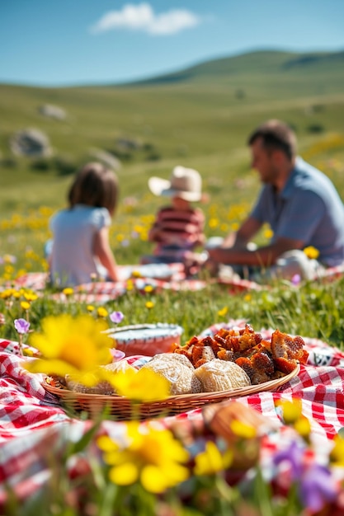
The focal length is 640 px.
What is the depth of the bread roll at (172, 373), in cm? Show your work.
Endpoints: (158, 354), (196, 393)
Real size ≈ 20.7 cm
Size in pixels = √((196 − 158)² + (393 − 354)²) = 54 px
Distance from the camera = focal length × real size ÷ size in pixels = 640 × 20.7 ÷ 54 = 245.3 cm
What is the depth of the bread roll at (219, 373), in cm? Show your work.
Endpoints: (197, 378), (245, 371)
Real size ≈ 18.8 cm
Size in pixels = √((245 − 197)² + (378 − 371)²) = 49 px
Distance from the camera = focal length × real size ÷ size in pixels = 640 × 18.8 ÷ 49 = 245.6 cm
